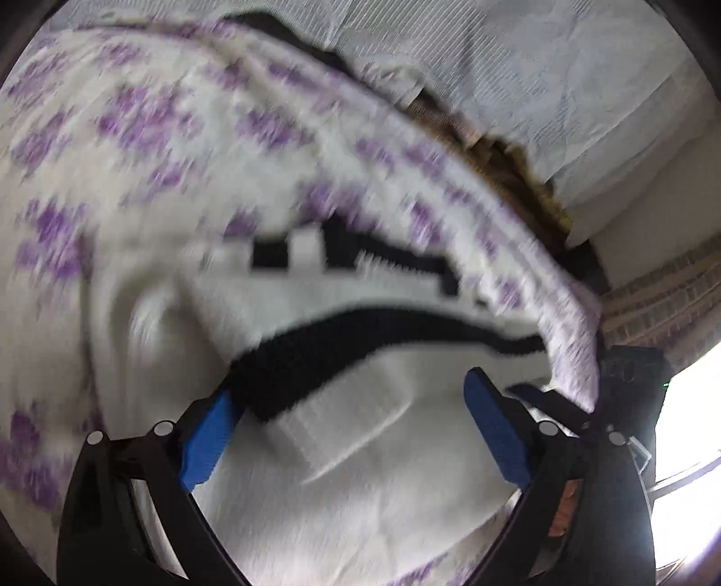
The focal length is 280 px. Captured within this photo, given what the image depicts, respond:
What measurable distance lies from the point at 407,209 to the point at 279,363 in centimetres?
17.7

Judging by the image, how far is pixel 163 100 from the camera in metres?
0.12

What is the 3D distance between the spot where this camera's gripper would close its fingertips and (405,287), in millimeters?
95

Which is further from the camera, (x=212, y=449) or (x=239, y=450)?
(x=239, y=450)

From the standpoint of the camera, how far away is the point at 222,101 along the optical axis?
0.15 metres

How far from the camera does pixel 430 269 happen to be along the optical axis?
231 mm

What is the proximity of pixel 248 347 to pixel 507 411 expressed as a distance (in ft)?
0.32

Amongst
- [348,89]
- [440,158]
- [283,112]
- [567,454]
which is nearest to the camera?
[567,454]

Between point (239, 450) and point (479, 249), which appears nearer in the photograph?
point (239, 450)

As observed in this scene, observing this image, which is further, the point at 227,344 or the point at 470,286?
the point at 470,286

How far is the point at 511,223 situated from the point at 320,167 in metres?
0.34

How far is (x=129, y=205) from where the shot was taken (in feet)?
0.34

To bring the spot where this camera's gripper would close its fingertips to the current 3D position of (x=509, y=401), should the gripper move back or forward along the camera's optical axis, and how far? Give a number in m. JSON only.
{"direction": "back", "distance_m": 0.046}

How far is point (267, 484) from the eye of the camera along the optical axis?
9.5 cm

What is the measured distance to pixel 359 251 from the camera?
0.19 metres

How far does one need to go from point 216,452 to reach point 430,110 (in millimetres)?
475

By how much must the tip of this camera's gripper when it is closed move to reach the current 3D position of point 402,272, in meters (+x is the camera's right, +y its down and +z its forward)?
(0.035, -0.053, 0.081)

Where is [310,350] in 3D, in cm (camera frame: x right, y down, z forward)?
(-1.9, 2.2, 10.9)

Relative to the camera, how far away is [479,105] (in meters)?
0.32

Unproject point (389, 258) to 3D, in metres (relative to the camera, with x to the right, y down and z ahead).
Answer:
(0.025, -0.028, 0.208)

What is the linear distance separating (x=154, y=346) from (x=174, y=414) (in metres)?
0.03

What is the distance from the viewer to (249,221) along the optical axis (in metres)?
0.15

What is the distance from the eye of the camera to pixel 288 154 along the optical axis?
175 millimetres

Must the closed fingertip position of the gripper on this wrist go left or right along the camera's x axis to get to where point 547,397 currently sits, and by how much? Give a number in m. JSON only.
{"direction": "right", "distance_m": 0.120}

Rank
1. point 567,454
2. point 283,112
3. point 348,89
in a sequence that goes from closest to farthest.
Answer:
point 567,454 → point 283,112 → point 348,89

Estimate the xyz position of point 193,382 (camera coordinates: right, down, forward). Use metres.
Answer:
(-0.068, 0.036, 0.098)

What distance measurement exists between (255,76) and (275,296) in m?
0.20
